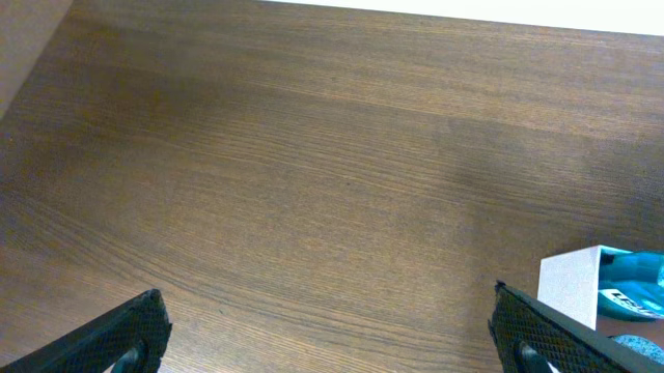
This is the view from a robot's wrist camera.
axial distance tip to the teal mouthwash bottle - 10.0 centimeters
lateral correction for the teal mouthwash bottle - 20.3 centimeters to the right
